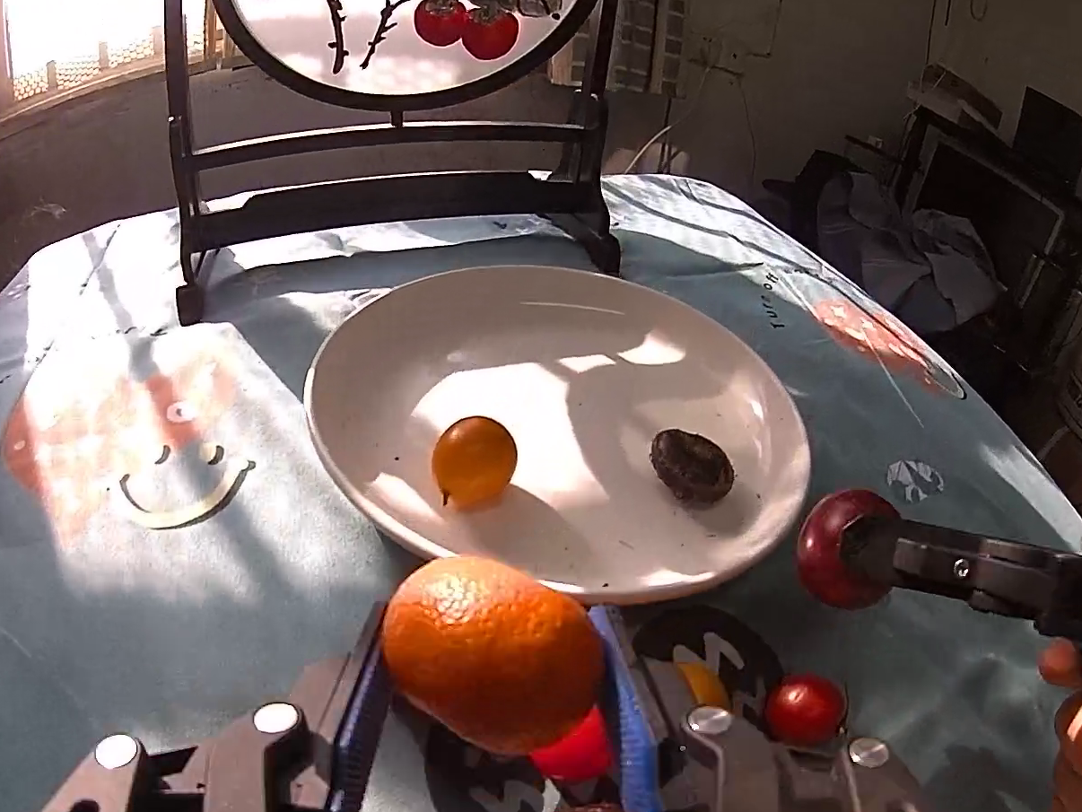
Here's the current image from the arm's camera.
**Question:** What's nearer the camera in this picture, the dark wrinkled fruit seen at (x=687, y=461) or the white plate seen at (x=582, y=364)?
**Answer:** That would be the dark wrinkled fruit.

**Question:** The orange fruit seen at (x=498, y=656) — how wide is it in reality?
**Answer:** Maybe 42 millimeters.

